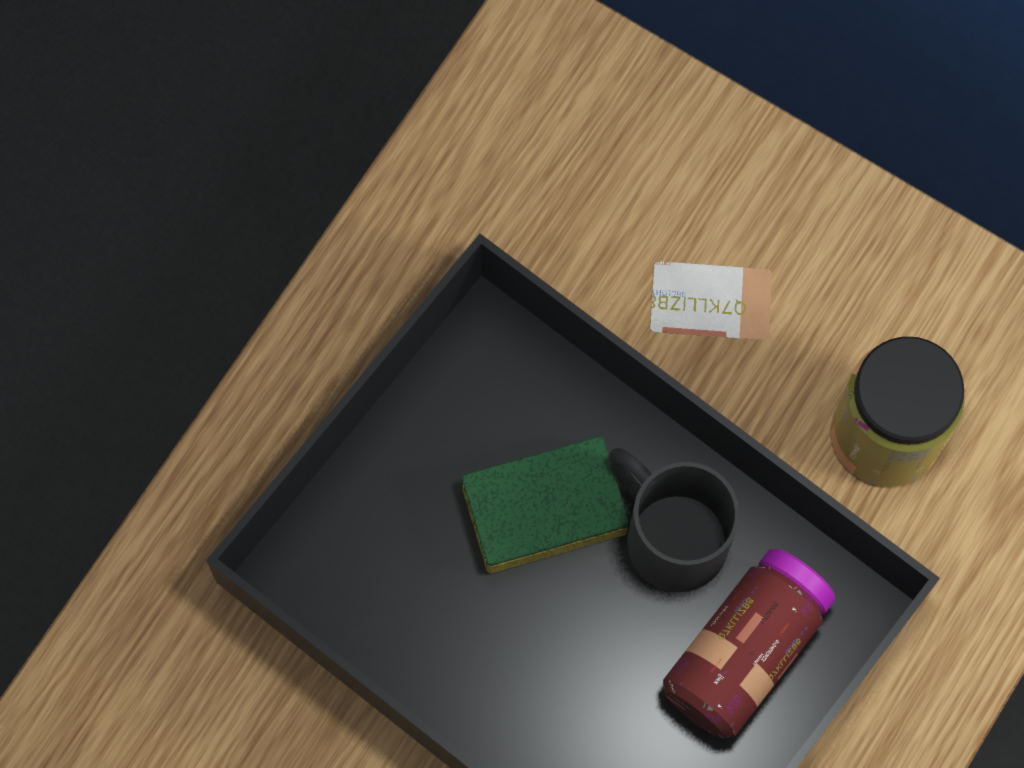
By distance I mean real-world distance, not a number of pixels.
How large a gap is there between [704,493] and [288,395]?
30.9 centimetres

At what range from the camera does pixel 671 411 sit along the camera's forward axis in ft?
6.489

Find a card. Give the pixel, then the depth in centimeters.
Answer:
(711, 300), 202.0 centimeters

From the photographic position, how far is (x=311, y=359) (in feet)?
6.582

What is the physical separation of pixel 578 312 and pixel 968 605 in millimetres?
345

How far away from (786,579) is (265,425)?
39.0cm

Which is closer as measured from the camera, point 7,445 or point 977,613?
point 977,613

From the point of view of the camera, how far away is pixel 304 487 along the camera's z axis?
1.976 meters

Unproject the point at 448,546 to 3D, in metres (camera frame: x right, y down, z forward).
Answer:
(-0.045, 0.115, 1.966)

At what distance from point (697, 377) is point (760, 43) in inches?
20.47

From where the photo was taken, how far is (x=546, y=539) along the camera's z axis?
193.6cm

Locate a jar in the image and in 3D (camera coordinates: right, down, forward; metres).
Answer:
[898, 411], at (0.260, 0.019, 1.869)

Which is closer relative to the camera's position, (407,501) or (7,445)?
(407,501)

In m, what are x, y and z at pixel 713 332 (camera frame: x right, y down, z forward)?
(0.146, -0.037, 2.013)

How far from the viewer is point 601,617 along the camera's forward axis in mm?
1953

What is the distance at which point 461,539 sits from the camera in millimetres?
1967

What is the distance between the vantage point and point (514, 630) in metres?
1.950

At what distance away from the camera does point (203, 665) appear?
1.944 metres
